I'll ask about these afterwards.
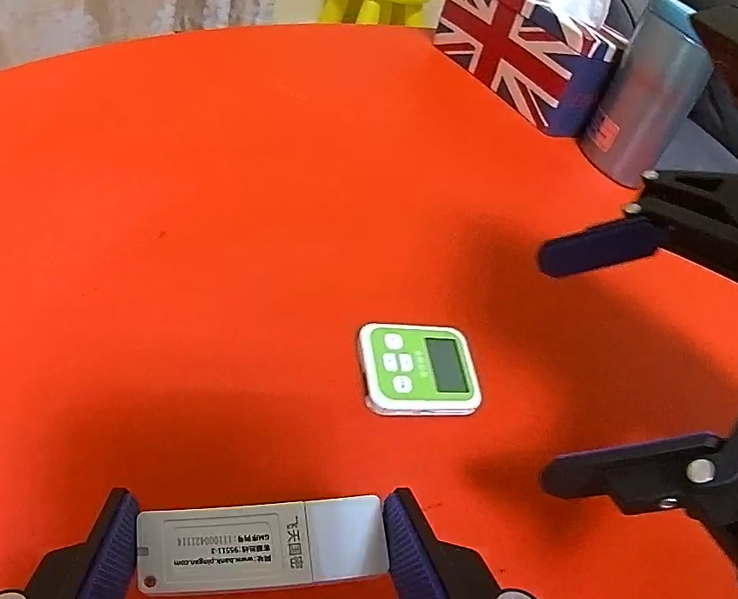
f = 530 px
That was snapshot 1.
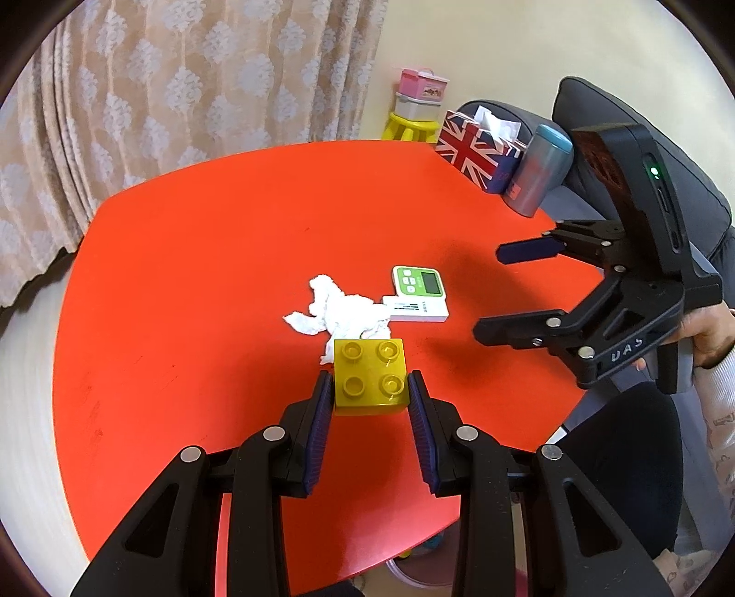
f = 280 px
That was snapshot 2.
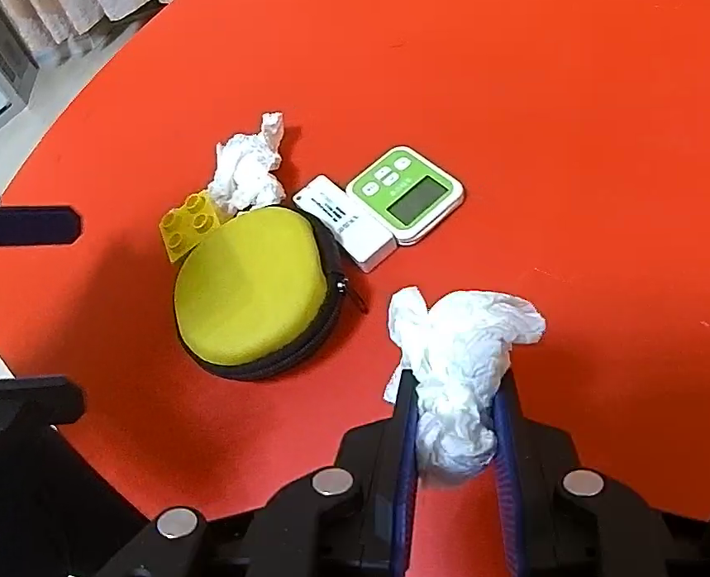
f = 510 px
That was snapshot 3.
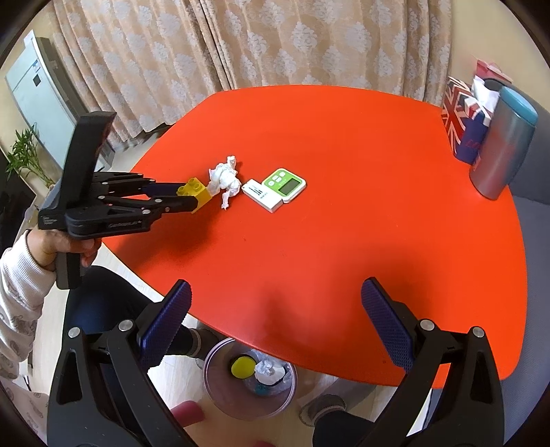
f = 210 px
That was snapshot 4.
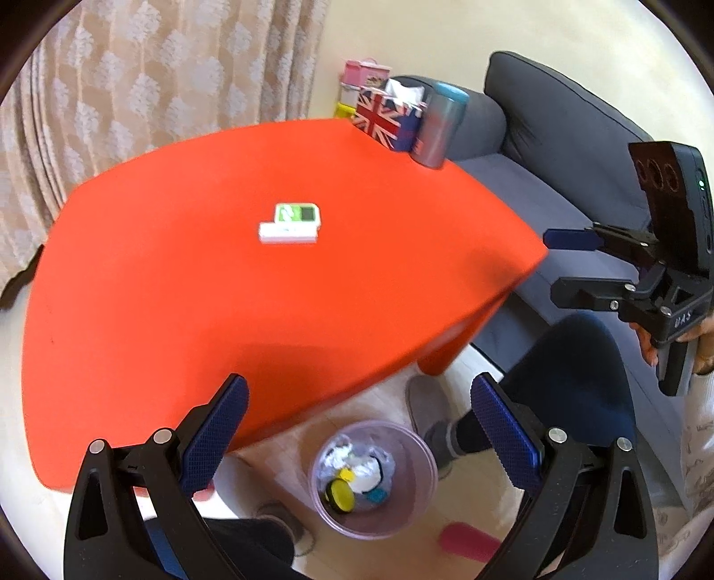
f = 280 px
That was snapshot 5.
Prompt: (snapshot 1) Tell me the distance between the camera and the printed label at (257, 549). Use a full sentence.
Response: The printed label at (257, 549) is at a depth of 10.3 cm.

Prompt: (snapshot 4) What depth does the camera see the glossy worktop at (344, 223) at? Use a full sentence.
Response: The distance from the camera to the glossy worktop at (344, 223) is 21.9 cm.

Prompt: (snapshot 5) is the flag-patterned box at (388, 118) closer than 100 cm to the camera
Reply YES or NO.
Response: YES

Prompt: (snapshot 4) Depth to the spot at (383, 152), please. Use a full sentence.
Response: The camera is separated from the spot at (383, 152) by 26.7 cm.

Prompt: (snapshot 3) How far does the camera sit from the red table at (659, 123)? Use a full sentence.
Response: The red table at (659, 123) has a depth from the camera of 21.3 cm.

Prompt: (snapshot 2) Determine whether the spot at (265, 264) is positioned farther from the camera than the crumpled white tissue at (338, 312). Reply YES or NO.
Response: YES

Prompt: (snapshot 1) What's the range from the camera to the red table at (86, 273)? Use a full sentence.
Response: The estimated depth of the red table at (86, 273) from the camera is 20.2 cm.

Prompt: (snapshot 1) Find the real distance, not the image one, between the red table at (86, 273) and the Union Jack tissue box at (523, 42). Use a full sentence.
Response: The vector from the red table at (86, 273) to the Union Jack tissue box at (523, 42) has a length of 37.5 cm.

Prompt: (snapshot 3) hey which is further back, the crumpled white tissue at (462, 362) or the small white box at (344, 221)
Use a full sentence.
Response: For the crumpled white tissue at (462, 362) versus the small white box at (344, 221), the deeper object is the small white box.

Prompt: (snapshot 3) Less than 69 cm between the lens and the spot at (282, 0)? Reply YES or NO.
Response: YES

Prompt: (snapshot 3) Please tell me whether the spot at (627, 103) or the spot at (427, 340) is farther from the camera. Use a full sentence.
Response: Of the spot at (627, 103) and the spot at (427, 340), the camera is farther from the spot at (627, 103).

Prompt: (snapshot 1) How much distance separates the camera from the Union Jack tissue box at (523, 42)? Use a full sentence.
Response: From the look of it, the Union Jack tissue box at (523, 42) is 39.1 cm from the camera.

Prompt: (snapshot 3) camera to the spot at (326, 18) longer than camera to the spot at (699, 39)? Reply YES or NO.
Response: YES

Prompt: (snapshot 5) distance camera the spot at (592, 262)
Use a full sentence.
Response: The camera sees the spot at (592, 262) at a depth of 49.6 cm.

